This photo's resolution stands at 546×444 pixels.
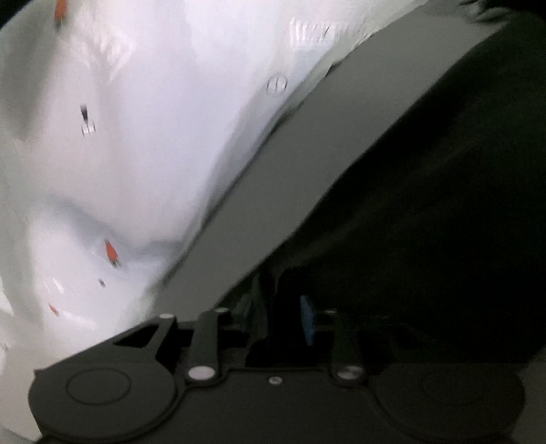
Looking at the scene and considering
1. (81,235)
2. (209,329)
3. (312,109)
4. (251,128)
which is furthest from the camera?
(81,235)

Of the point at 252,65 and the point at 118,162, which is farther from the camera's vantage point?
the point at 118,162

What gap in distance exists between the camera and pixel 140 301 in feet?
1.924

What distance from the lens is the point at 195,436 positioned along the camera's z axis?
0.035m

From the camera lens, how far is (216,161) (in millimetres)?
362

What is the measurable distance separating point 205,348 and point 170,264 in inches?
19.14

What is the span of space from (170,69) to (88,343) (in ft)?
3.355

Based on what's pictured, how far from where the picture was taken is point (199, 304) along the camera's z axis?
344mm

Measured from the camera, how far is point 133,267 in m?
0.486

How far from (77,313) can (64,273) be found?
0.753ft

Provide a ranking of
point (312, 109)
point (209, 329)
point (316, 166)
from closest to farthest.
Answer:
point (209, 329), point (316, 166), point (312, 109)

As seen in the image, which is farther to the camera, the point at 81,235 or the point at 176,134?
the point at 81,235

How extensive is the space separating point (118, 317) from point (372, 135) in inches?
31.11

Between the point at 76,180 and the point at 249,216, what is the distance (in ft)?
1.016

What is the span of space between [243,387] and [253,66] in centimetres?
33.8

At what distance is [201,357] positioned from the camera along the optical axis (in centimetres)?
6.2

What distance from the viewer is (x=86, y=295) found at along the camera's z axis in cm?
53.1

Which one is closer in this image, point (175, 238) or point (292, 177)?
point (292, 177)

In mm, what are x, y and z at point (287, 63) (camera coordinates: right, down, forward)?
(14, -228, 273)

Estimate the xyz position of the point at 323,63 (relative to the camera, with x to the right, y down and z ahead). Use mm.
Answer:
(62, -231, 271)

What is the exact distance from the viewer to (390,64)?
0.190m

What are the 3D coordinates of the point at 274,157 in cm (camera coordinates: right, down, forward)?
(-0.2, -10.3, 31.2)

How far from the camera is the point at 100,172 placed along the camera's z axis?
0.319 m
